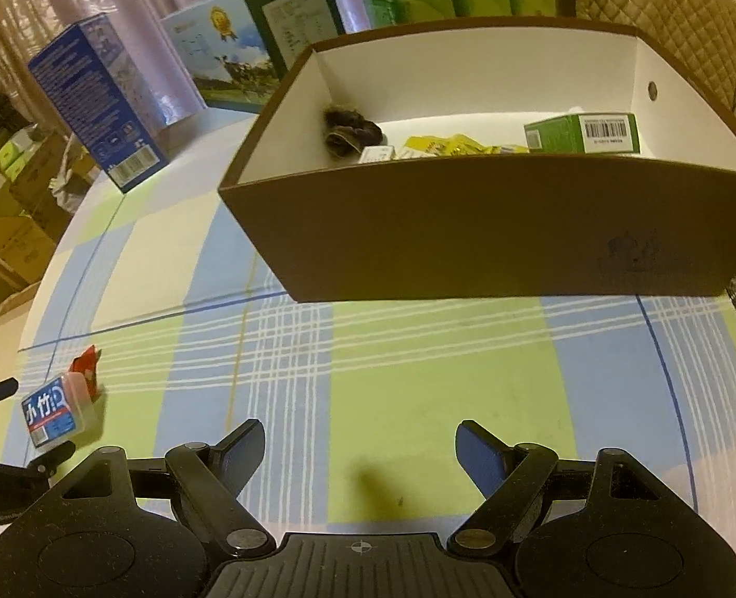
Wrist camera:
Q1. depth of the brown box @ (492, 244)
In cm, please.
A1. 21.4cm

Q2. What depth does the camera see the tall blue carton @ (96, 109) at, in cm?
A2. 39.8cm

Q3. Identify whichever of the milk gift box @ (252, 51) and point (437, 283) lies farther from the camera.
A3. the milk gift box @ (252, 51)

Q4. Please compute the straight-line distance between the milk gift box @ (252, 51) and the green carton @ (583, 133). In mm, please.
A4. 390mm

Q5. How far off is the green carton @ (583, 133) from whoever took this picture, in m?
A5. 0.218m

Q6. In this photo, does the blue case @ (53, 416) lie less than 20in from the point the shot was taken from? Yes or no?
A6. yes

